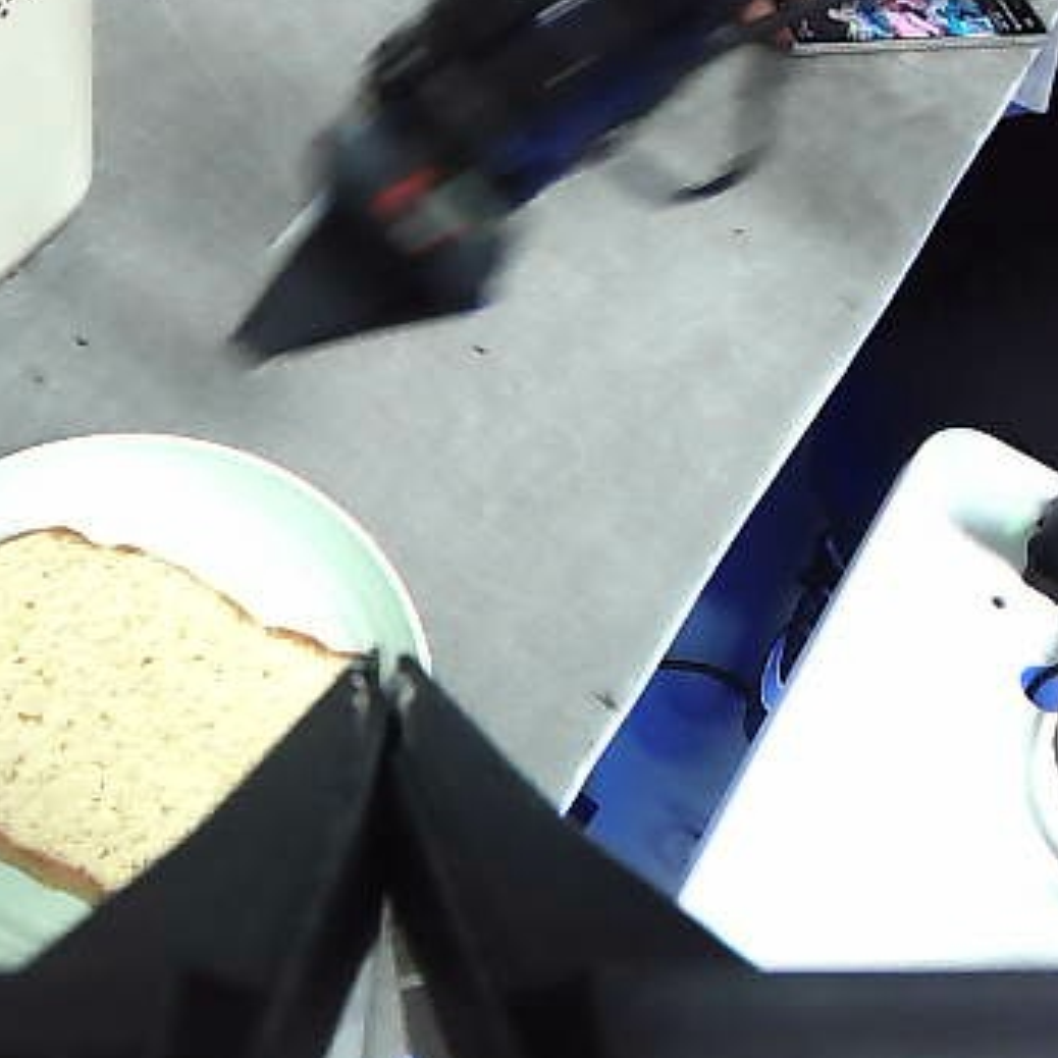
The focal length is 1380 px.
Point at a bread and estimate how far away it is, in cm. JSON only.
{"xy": [71, 701], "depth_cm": 45.2}
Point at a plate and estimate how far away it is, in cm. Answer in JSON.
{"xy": [221, 512], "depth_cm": 51.2}
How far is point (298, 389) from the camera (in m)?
0.559
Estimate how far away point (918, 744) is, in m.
0.511
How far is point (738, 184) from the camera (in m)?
0.674
